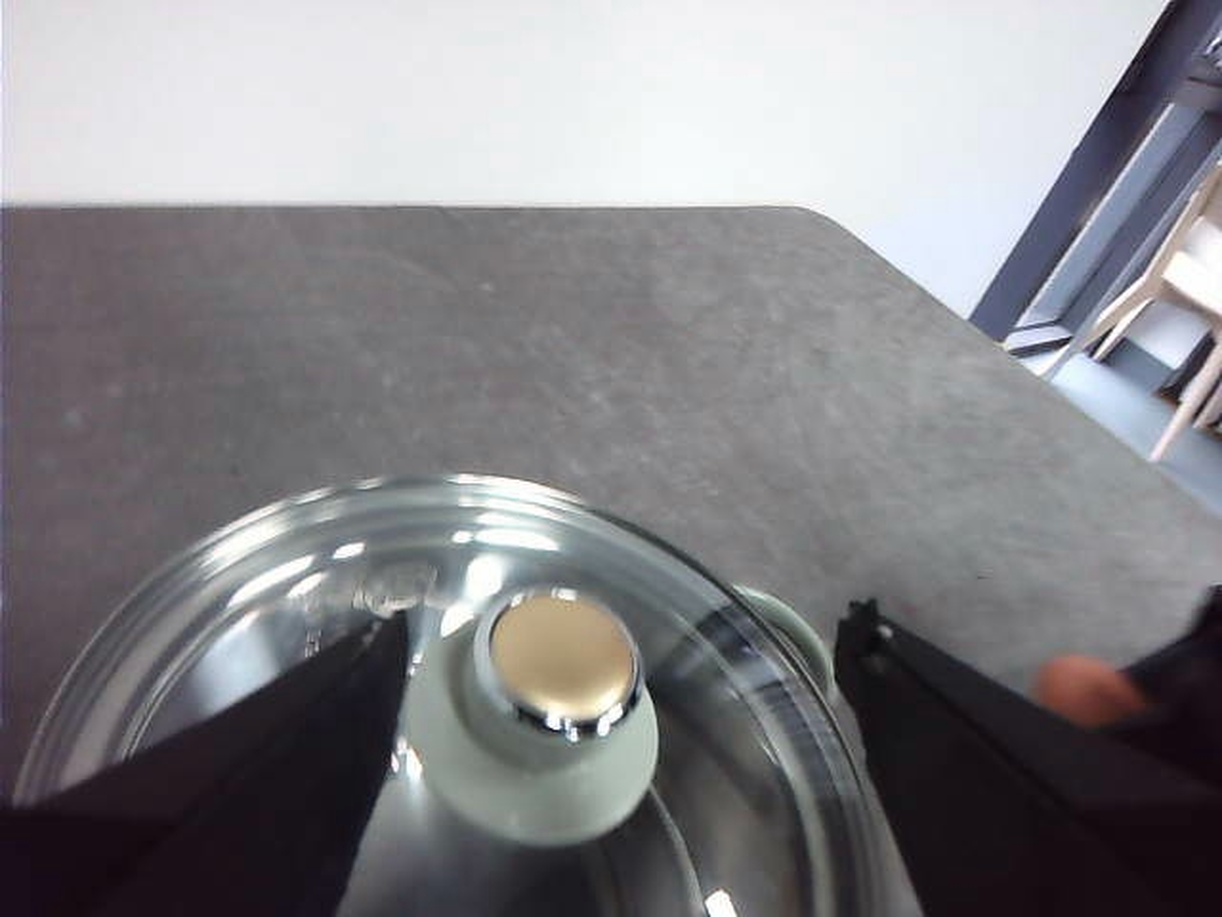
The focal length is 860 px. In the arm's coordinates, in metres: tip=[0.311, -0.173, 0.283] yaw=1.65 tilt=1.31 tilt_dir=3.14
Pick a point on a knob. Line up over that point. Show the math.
Knob: at (562, 663)
Where the gripper would land: below the image
Gap right in the image ~ 0.006 m
Gap up in the image ~ 0.058 m
Image right, in the arm's axes = (cos(yaw), sin(yaw)) = (cos(1.65), sin(1.65)) = (-0.079, 0.997)
Image up, in the arm's axes = (-sin(yaw), cos(yaw)) = (-0.997, -0.079)
Move = gap right * image right + gap up * image up = 0.006 * (-0.079, 0.997) + 0.058 * (-0.997, -0.079) = (-0.058, 0.001) m
Target = tip + move = (0.311, -0.173) + (-0.058, 0.001) = (0.253, -0.172) m
Distance to move = sqrt((-0.058)**2 + 0.001**2) = 0.058 m
Lined up before the move (within 0.02 m)? 0.058 >= 0.02, so no
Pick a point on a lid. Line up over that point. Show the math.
Lid: at (287, 614)
Where the gripper would land: below the image
Gap right in the image ~ -0.078 m
Gap up in the image ~ 0.120 m
Image right, in the arm's axes = (cos(yaw), sin(yaw)) = (cos(1.65), sin(1.65)) = (-0.079, 0.997)
Image up, in the arm's axes = (-sin(yaw), cos(yaw)) = (-0.997, -0.079)
Move = gap right * image right + gap up * image up = -0.078 * (-0.079, 0.997) + 0.120 * (-0.997, -0.079) = (-0.113, -0.087) m
Target = tip + move = (0.311, -0.173) + (-0.113, -0.087) = (0.198, -0.260) m
Distance to move = sqrt((-0.113)**2 + (-0.087)**2) = 0.143 m
Lined up before the move (within 0.02 m)? 0.143 >= 0.02, so no
